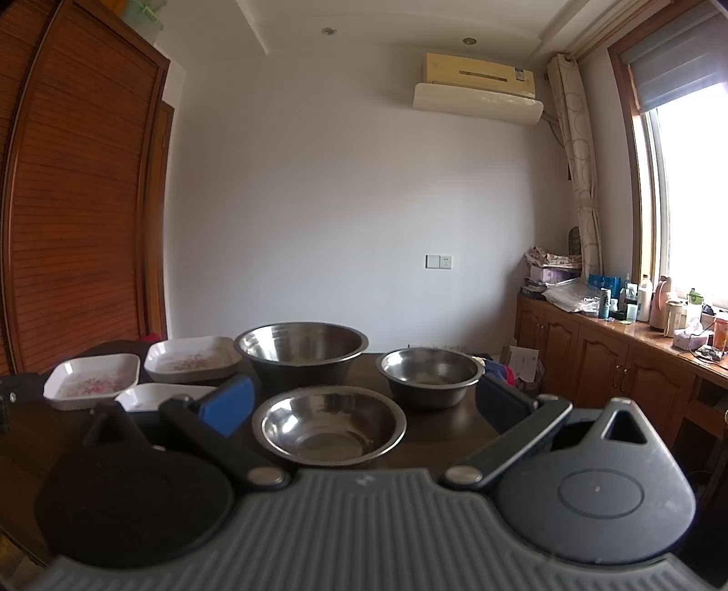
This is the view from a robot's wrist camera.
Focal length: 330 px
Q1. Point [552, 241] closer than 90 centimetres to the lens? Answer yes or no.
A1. No.

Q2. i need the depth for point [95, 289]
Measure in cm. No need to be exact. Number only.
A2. 88

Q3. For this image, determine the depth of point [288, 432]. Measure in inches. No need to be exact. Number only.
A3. 13

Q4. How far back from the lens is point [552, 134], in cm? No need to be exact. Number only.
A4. 190

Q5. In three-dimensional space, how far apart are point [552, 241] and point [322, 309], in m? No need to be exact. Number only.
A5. 1.63

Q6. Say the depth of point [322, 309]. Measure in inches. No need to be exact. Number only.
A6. 86

